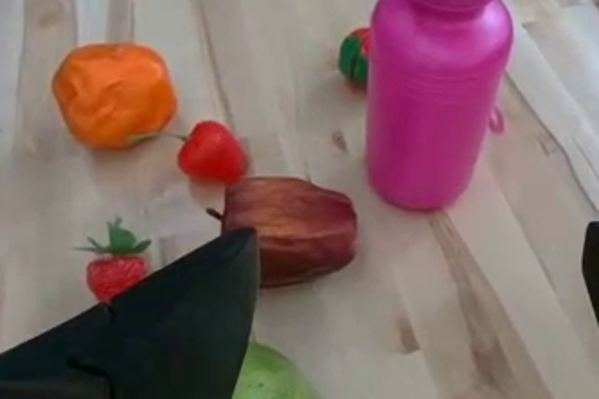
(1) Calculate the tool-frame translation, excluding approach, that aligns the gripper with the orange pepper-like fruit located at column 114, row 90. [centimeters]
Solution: Go 17.4 cm to the left and 3.2 cm down.
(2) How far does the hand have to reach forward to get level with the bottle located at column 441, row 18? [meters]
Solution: 0.175 m ahead.
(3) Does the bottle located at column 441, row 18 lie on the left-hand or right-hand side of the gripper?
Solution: Right for the bottle located at column 441, row 18.
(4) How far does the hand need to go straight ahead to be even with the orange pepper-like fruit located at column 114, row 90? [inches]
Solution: Looks like 10.0 in.
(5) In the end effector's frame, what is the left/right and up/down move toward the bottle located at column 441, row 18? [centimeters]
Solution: The in-plane displacement from the gripper axis to the bottle located at column 441, row 18 amounts to 1.6 cm to the right and 2.1 cm up.
